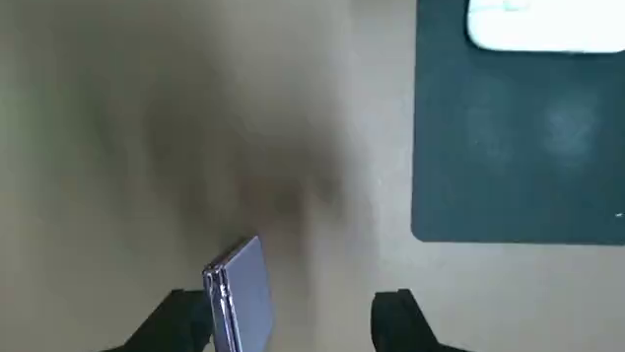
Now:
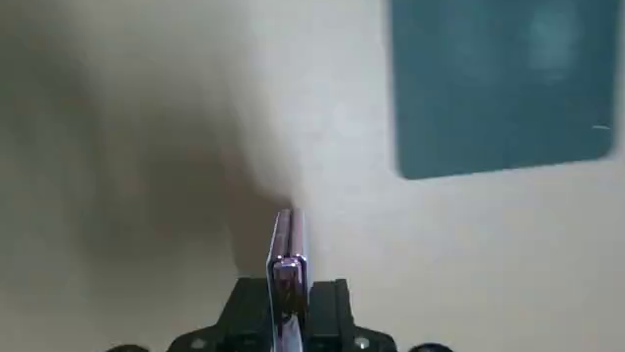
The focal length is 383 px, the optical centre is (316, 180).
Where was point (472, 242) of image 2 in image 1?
[478, 305]
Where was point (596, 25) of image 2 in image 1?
[615, 123]
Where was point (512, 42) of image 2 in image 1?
[529, 132]
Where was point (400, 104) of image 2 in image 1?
[420, 174]
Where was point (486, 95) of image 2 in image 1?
[501, 175]
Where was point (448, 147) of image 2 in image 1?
[460, 216]
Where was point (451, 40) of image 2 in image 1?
[471, 126]
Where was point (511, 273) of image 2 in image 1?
[514, 342]
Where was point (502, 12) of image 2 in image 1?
[521, 105]
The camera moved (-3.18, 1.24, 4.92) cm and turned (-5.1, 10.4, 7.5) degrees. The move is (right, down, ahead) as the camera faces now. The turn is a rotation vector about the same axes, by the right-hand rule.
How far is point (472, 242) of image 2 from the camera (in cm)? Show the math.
Match in image 1: (478, 305)
Lens distortion: small
Corrected for the turn = (478, 305) rotated by (5.1, -10.4, -7.5) degrees = (410, 246)
Shift in x = 410 - 472 = -62 px
Pixels from centre = 410 - 316 = 94 px
Depth = (focal length * move right - pixels from centre * move ahead) / shift = (383 * (-3.18) - 94 * 4.92) / (-62) = (-1217.94 - 462.48) / (-62) = -1680.42 / (-62) = 27.1 cm
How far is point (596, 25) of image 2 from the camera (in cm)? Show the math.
Match in image 1: (615, 123)
Lens distortion: small
Corrected for the turn = (615, 123) rotated by (5.1, -10.4, -7.5) degrees = (510, 65)
Shift in x = 510 - 596 = -86 px
Pixels from centre = 510 - 316 = 194 px
Depth = (focal length * move right - pixels from centre * move ahead) / shift = (383 * (-3.18) - 194 * 4.92) / (-86) = (-1217.94 - 954.48) / (-86) = -2172.42 / (-86) = 25.3 cm
